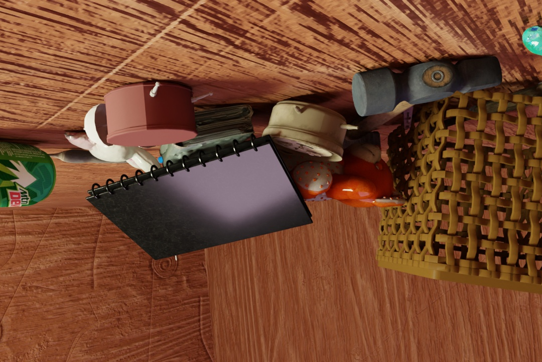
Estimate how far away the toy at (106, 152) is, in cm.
58.9
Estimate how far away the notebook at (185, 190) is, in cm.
56.2
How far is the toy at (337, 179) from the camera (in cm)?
62.5
